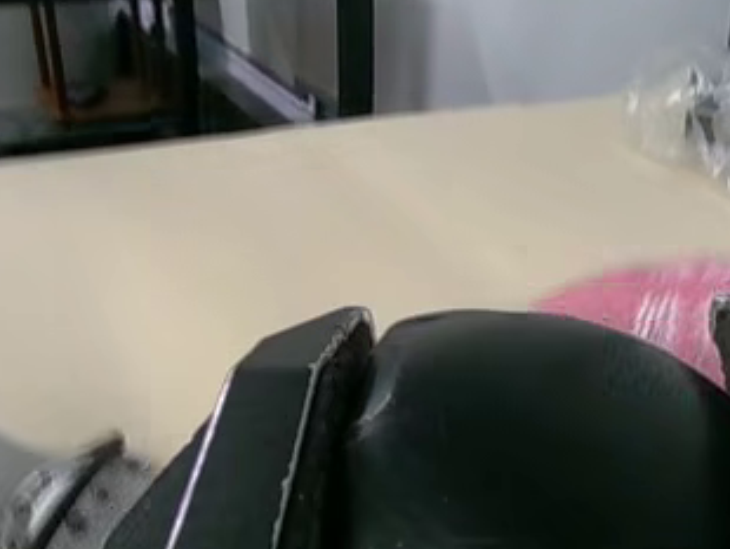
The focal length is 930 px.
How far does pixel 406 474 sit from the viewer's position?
70 mm

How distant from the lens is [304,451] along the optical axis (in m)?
0.068

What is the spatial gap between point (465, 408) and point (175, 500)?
0.078 ft

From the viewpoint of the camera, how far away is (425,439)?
0.238ft

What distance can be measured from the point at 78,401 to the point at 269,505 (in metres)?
0.449

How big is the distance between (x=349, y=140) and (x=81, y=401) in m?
0.441

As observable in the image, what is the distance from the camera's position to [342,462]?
7.3 cm

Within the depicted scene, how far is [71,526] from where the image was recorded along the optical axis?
0.261 meters

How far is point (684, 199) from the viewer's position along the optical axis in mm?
730

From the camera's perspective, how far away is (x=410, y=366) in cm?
8.0

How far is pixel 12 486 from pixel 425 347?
0.234 meters

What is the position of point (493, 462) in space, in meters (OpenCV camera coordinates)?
(0.010, 0.014, 0.070)

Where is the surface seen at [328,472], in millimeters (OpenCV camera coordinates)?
(-3, 15, 72)

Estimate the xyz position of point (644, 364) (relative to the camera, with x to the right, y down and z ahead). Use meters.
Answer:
(0.025, 0.008, 0.081)

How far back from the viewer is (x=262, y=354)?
3.15 inches

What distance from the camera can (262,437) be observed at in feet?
0.226
